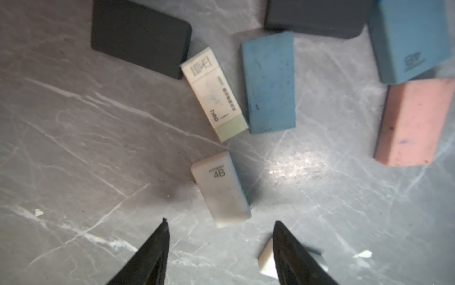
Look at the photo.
Operator: From the viewpoint of someone looking back toward the camera, is the sleeved white eraser seen at (214, 94) left of the black eraser seen at (140, 37)?
Robot: yes
Operator: With only the camera's flash as light, would the black eraser seen at (140, 37) receive less flash light than the small white eraser seen at (266, 261)?
Robot: no
Operator: Which direction, right or left, would the black eraser seen at (140, 37) need to go to end up on the other side of the sleeved white eraser seen at (214, 94) as seen by the camera?
Robot: right
Operator: Scanning this photo from top to bottom, which of the small white eraser seen at (266, 261) or the sleeved white eraser seen at (214, 94) do you reach last?
Robot: the small white eraser
Operator: Sweeping upward from the bottom border of the picture, would the blue eraser seen at (269, 83) be reached after the small white eraser seen at (266, 261)?
Robot: yes
